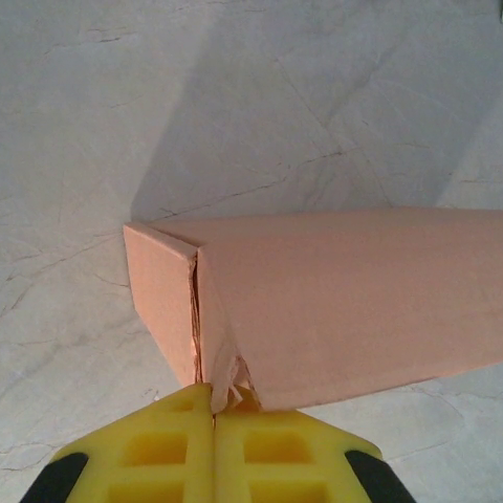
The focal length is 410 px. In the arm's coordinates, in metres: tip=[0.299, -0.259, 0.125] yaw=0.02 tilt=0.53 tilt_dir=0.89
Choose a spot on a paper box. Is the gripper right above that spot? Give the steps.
Paper box: at (306, 308)
Going straight down, the gripper lands at: (141, 329)
Gap right in the picture: about 0.016 m
Gap up in the picture: about 0.024 m
Picture right, in the arm's axes = (cos(yaw), sin(yaw)) = (cos(0.02), sin(0.02)) = (1.000, 0.020)
Picture up, in the arm's axes = (-sin(yaw), cos(yaw)) = (-0.020, 1.000)
Move = gap right * picture right + gap up * picture up = 0.016 * (1.000, 0.020) + 0.024 * (-0.020, 1.000) = (0.016, 0.024) m
Goal = tip + move = (0.299, -0.259) + (0.016, 0.024) = (0.315, -0.235) m
Distance to move = sqrt(0.016^2 + 0.024^2) = 0.029 m
Lined up (within 0.02 m)? 0.029 >= 0.02, so no
